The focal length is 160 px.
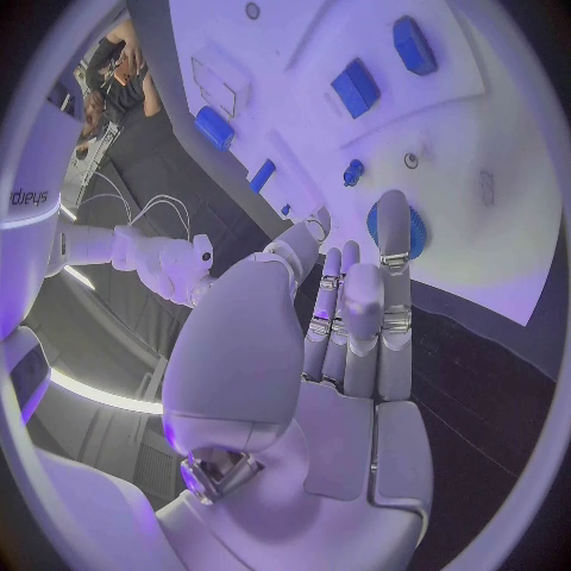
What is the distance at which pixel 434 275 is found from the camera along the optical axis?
0.14m

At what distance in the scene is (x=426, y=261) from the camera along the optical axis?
0.14 meters

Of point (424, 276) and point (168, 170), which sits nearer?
point (424, 276)

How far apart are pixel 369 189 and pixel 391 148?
5.1cm

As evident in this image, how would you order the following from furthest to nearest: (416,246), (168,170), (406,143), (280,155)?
(168,170), (280,155), (416,246), (406,143)

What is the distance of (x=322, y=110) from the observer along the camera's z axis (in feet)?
0.32

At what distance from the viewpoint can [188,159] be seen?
3.566ft

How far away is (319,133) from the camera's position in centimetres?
12.1

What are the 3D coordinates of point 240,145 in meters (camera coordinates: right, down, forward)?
(-0.082, -0.195, 0.234)

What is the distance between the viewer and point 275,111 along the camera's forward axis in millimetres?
127

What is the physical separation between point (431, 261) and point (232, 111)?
9.98 inches

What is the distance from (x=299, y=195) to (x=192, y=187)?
1361 millimetres

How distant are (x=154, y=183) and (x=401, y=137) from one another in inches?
62.64

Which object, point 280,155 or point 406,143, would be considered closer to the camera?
point 406,143

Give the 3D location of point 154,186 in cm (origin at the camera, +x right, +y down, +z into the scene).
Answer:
(-110.4, -66.1, 96.5)

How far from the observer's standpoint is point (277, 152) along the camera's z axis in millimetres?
190

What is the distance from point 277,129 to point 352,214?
0.402 feet

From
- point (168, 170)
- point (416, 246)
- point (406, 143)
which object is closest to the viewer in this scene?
point (406, 143)

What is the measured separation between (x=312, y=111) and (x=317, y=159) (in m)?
0.05

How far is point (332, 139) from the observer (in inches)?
4.61

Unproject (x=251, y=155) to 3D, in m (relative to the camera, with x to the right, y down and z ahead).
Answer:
(-0.063, -0.180, 0.240)

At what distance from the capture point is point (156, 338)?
1.23 metres

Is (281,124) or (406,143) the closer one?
(406,143)
